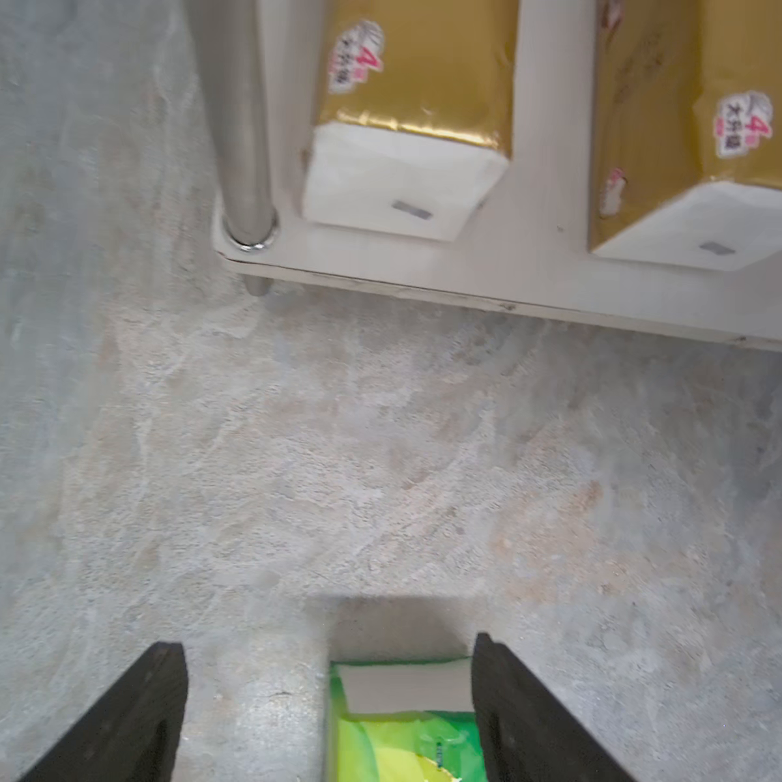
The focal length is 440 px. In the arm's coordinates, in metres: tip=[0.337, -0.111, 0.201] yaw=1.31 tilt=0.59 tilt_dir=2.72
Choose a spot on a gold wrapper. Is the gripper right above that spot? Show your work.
Gold wrapper: at (416, 58)
Going straight down, the gripper lands at: (300, 528)
Error right in the picture: about 0.036 m
Error up in the picture: about 0.179 m
Picture right, in the arm's axes = (cos(yaw), sin(yaw)) = (cos(1.31), sin(1.31)) = (0.258, 0.966)
Picture up, in the arm's axes = (-sin(yaw), cos(yaw)) = (-0.966, 0.258)
Move = error right * picture right + error up * picture up = 0.036 * (0.258, 0.966) + 0.179 * (-0.966, 0.258) = (-0.164, 0.081) m
New position = tip + move = (0.337, -0.111) + (-0.164, 0.081) = (0.173, -0.030) m
Distance to move = sqrt((-0.164)^2 + 0.081^2) = 0.183 m
Lined up (within 0.02 m)? 0.183 >= 0.02, so no
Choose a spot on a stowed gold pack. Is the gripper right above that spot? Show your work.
Stowed gold pack: at (411, 148)
Going straight down, the gripper lands at: (300, 528)
Error right in the picture: about 0.037 m
Error up in the picture: about 0.154 m
Picture right, in the arm's axes = (cos(yaw), sin(yaw)) = (cos(1.31), sin(1.31)) = (0.258, 0.966)
Picture up, in the arm's axes = (-sin(yaw), cos(yaw)) = (-0.966, 0.258)
Move = error right * picture right + error up * picture up = 0.037 * (0.258, 0.966) + 0.154 * (-0.966, 0.258) = (-0.139, 0.075) m
New position = tip + move = (0.337, -0.111) + (-0.139, 0.075) = (0.198, -0.036) m
Distance to move = sqrt((-0.139)^2 + 0.075^2) = 0.158 m
Lined up (within 0.02 m)? 0.158 >= 0.02, so no
